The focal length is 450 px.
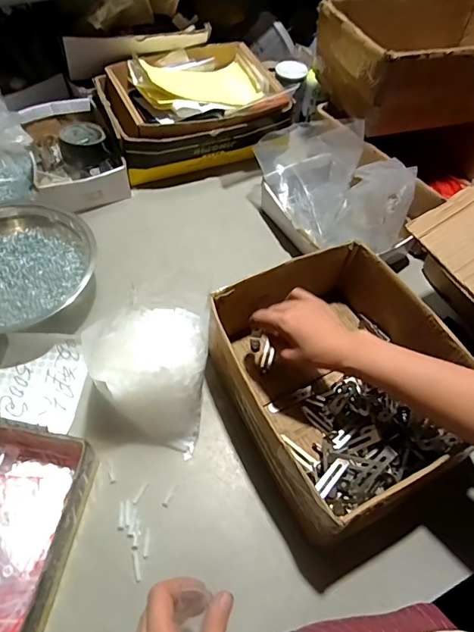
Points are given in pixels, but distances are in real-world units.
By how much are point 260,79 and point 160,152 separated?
0.844 ft

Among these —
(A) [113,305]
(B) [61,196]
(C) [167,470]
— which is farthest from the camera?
(B) [61,196]

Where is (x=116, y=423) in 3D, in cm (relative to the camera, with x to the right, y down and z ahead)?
(-16.4, 14.6, 61.0)

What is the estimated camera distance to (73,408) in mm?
616

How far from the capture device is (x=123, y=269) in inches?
29.92

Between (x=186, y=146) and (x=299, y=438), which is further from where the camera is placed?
(x=186, y=146)

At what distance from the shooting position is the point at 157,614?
37.8 centimetres

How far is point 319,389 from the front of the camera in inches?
25.94

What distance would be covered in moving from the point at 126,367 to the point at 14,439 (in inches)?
6.27

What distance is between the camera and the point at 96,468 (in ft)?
1.866

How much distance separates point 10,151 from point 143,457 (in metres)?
0.591

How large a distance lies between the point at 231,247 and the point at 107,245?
0.216 m

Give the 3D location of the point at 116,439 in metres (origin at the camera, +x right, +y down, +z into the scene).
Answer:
(-0.160, 0.163, 0.597)

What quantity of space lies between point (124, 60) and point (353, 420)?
2.573 ft

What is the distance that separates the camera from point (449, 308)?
74.9cm

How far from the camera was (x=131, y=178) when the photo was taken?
853mm

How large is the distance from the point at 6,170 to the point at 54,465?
533 mm

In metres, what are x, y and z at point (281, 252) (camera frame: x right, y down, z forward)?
(0.077, -0.110, 0.784)

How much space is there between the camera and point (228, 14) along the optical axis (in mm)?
1026

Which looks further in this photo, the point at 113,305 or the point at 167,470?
the point at 113,305

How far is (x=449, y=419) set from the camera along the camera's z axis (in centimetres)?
45.9

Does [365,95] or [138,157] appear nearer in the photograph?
[365,95]

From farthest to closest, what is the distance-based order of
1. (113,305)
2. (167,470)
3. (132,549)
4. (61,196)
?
(61,196)
(113,305)
(167,470)
(132,549)
